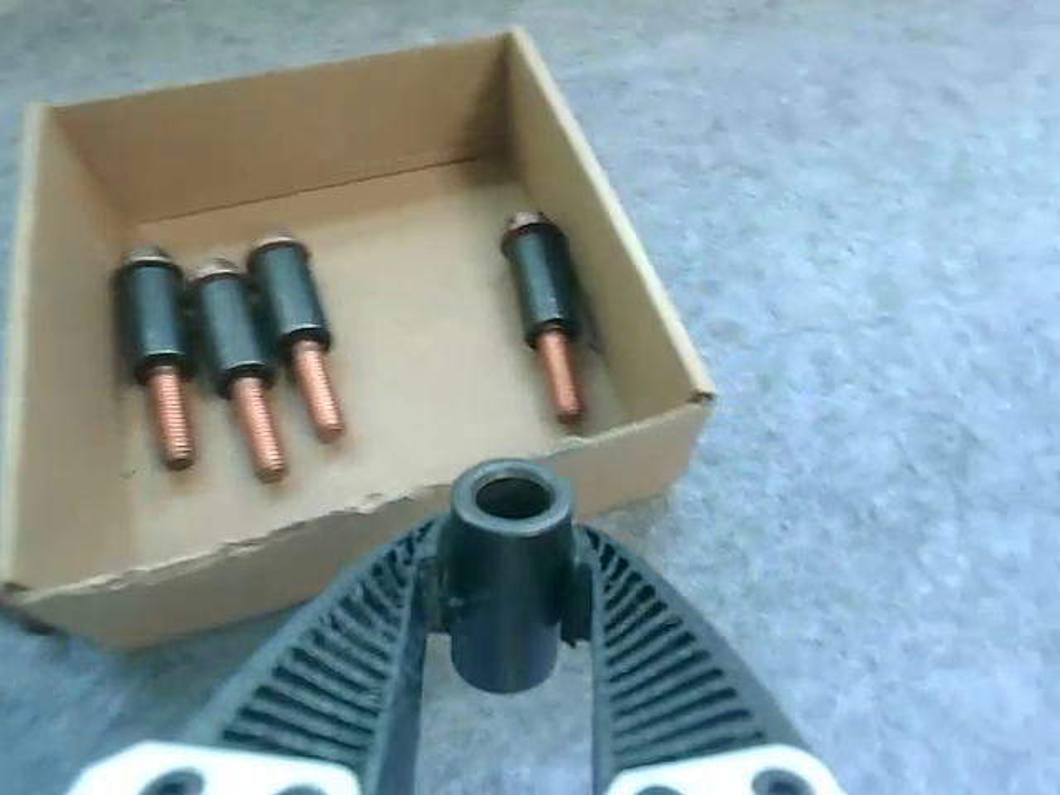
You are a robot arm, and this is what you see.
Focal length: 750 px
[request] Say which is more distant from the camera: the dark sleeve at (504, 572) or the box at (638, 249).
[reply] the box
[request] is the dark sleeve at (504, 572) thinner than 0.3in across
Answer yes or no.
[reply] no
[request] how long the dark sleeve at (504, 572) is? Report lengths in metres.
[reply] 0.040m
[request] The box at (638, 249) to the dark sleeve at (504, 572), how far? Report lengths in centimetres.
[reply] 10.8cm
